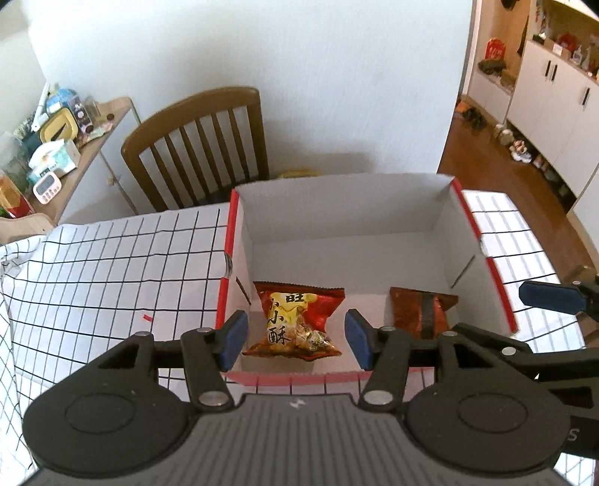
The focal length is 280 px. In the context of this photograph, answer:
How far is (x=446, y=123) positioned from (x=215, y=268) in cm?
115.4

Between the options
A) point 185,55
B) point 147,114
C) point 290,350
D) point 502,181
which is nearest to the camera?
point 290,350

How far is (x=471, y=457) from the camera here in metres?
0.03

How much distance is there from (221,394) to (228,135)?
92.3cm

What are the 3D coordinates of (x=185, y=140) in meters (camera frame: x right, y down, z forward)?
(-0.350, -0.342, 0.783)

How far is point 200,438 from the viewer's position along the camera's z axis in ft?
0.15

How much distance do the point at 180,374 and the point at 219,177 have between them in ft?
2.53

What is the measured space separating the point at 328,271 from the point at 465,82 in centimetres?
292.4

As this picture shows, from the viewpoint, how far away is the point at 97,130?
0.68 m

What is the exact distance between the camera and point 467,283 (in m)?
0.29

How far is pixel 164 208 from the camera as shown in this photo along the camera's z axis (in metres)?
0.84

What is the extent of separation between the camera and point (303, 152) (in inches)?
43.96

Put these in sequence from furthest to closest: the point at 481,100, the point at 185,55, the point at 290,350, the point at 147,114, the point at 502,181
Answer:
the point at 481,100, the point at 502,181, the point at 147,114, the point at 185,55, the point at 290,350

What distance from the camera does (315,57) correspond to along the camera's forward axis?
30.87 inches

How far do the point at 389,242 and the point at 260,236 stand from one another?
181 millimetres

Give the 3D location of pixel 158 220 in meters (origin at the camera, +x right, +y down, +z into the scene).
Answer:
(-0.242, -0.052, 0.450)

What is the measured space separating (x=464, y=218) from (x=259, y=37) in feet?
2.73

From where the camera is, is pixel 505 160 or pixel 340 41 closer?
pixel 340 41

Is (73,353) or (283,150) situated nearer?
(73,353)

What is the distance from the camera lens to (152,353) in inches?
3.06

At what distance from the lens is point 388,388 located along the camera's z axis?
6.3 centimetres

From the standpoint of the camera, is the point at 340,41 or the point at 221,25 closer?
the point at 221,25

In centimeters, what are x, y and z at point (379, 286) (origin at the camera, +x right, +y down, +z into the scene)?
(10.6, 4.7, 35.0)
